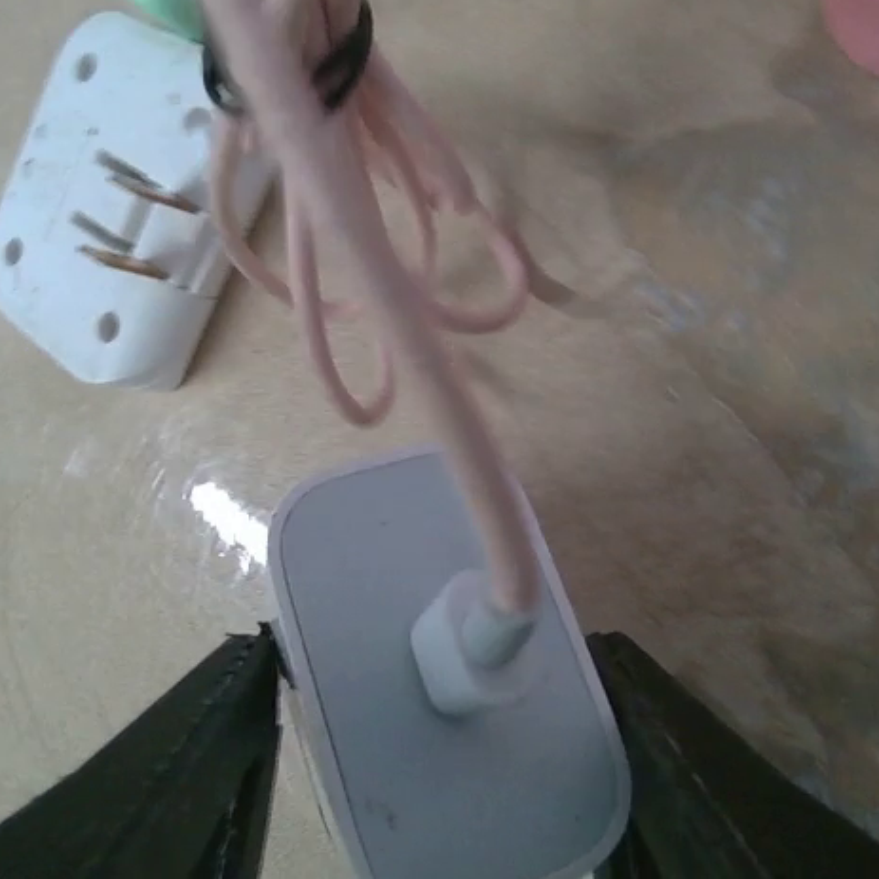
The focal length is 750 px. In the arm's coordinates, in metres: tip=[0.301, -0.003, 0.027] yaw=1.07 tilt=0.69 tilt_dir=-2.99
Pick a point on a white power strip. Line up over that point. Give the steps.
White power strip: at (112, 156)
Going straight down, the gripper lands at: (428, 677)
Offset right in the image ~ -0.070 m
Offset up in the image ~ 0.086 m
Image right, in the arm's axes = (cos(yaw), sin(yaw)) = (cos(1.07), sin(1.07)) = (0.480, 0.877)
Image up, in the arm's axes = (-sin(yaw), cos(yaw)) = (-0.877, 0.480)
Move = offset right * image right + offset up * image up = -0.070 * (0.480, 0.877) + 0.086 * (-0.877, 0.480) = (-0.109, -0.020) m
Target = tip + move = (0.301, -0.003) + (-0.109, -0.020) = (0.192, -0.023) m
Length of the move = sqrt((-0.109)**2 + (-0.020)**2) = 0.111 m
Already lined up (within 0.02 m)? 0.111 >= 0.02, so no
